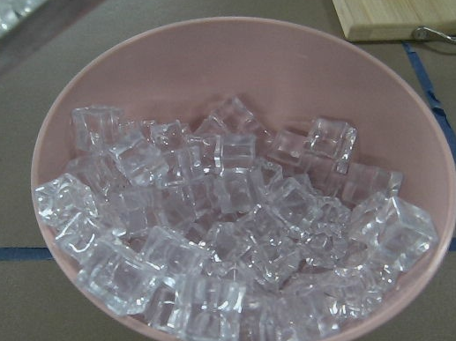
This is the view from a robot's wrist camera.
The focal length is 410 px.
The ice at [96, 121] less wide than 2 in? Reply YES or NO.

YES

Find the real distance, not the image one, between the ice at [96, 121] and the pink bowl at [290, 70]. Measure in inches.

4.9 in

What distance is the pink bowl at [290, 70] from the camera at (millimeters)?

258 mm

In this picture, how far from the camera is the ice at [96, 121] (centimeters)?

23.3 cm

